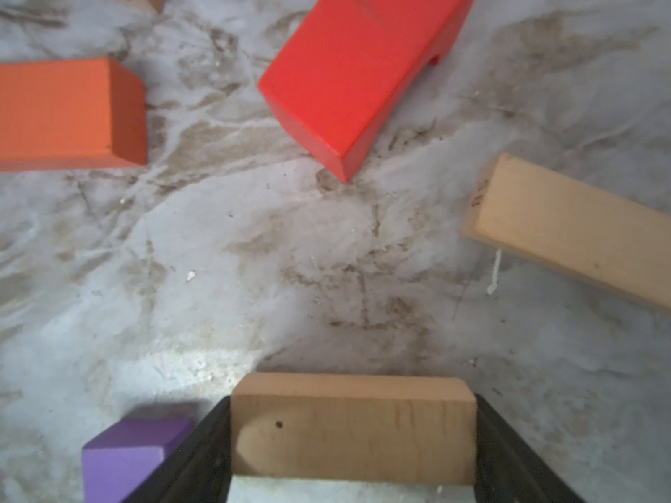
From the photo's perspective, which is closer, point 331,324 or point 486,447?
point 486,447

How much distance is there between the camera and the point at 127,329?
0.11 m

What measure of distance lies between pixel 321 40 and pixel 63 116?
0.09 metres

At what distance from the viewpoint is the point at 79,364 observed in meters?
0.11

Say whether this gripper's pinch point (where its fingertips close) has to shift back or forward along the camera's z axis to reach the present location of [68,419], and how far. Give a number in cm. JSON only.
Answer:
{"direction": "forward", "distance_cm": 1.9}

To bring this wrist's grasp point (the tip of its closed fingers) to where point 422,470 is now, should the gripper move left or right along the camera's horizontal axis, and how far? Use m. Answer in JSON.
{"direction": "right", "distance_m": 0.021}

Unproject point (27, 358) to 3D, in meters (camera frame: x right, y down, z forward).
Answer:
(-0.116, 0.038, 0.115)

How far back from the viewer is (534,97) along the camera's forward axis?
0.310 feet

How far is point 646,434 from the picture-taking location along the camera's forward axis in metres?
0.09

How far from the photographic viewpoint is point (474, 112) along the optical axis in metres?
0.10

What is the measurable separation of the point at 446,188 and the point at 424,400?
0.216 feet

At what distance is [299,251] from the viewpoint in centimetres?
10.4

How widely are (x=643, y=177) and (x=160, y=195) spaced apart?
172mm

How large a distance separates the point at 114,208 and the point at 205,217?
0.04m

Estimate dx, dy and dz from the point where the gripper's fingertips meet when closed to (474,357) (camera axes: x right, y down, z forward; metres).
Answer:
(0.044, -0.015, 0.003)

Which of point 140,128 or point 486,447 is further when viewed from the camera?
point 140,128

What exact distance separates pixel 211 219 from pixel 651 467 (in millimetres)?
177

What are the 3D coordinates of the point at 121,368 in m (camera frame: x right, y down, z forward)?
(-0.079, 0.041, 0.111)

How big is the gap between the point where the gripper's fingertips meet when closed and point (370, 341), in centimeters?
2.2

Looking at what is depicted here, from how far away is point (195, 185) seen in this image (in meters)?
0.11

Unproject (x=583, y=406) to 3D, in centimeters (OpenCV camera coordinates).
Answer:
(8.8, 5.1, 9.4)

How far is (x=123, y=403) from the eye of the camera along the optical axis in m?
0.11

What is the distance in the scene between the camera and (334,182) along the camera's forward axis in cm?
10.2

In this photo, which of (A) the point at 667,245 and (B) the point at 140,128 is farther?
(B) the point at 140,128
